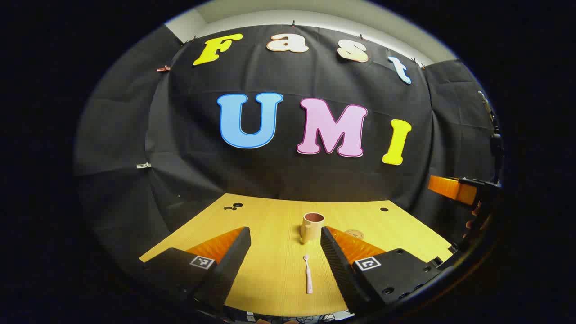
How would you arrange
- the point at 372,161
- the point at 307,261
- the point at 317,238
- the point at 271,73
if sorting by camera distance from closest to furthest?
the point at 307,261, the point at 317,238, the point at 271,73, the point at 372,161

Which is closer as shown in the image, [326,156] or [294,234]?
[294,234]

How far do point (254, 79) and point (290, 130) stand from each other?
0.357 metres

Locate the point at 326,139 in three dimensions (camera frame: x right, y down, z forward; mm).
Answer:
(192, -150, 678)

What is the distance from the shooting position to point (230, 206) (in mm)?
666

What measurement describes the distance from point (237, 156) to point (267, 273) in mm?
620

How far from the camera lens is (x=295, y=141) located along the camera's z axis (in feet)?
2.269

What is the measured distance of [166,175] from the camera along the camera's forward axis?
1.931 feet

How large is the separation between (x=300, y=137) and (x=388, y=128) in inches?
20.24

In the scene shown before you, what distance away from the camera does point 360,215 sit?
632 mm

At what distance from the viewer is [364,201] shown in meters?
0.794

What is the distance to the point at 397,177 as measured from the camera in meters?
0.727

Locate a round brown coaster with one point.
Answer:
(355, 234)

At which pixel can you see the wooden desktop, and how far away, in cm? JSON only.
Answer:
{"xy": [270, 270], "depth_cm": 29.2}

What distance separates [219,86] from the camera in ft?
1.920

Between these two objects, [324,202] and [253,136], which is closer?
[253,136]

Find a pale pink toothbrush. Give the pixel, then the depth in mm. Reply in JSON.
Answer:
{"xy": [308, 274], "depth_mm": 277}

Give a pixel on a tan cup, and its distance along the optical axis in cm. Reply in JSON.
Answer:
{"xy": [312, 226], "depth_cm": 43.0}

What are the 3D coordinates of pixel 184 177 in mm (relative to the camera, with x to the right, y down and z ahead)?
(-589, 76, 676)

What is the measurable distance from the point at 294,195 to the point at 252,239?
16.18 inches

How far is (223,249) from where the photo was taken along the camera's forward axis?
93mm
